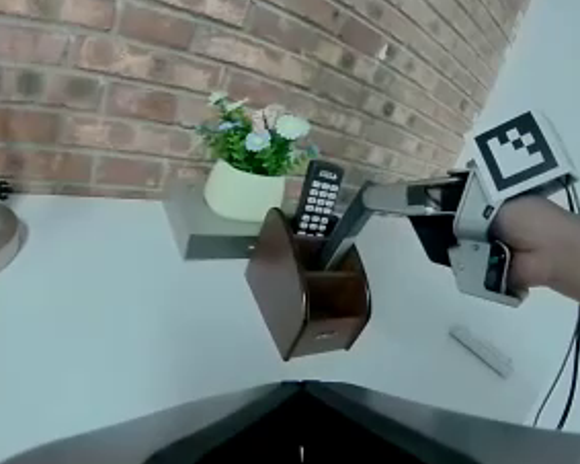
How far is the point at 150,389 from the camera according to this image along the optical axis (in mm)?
256

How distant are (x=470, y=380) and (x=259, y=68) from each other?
61.5 centimetres

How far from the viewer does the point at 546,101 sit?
2.410ft

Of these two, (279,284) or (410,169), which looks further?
(410,169)

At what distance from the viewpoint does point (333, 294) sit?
14.98 inches

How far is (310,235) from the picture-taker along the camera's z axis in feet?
1.316

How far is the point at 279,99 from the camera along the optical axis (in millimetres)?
556

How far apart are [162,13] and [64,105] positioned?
19.7 centimetres

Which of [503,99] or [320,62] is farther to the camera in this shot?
[503,99]

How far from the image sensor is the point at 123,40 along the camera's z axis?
37.5 cm

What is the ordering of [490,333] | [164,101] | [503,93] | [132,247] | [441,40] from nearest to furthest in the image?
[132,247] → [164,101] → [490,333] → [441,40] → [503,93]

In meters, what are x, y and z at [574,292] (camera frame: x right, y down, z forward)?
(0.221, 0.047, 0.186)

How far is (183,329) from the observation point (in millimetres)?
329

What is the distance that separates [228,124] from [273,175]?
0.103 m

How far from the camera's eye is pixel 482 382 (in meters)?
0.406

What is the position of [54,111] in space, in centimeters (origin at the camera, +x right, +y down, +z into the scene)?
(-34.7, -17.7, 37.7)

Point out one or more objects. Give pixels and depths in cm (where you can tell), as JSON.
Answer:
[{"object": "container", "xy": [312, 302]}, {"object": "remote", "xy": [320, 198], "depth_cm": 39.2}]

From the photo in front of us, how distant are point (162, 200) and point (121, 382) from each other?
36.7 cm
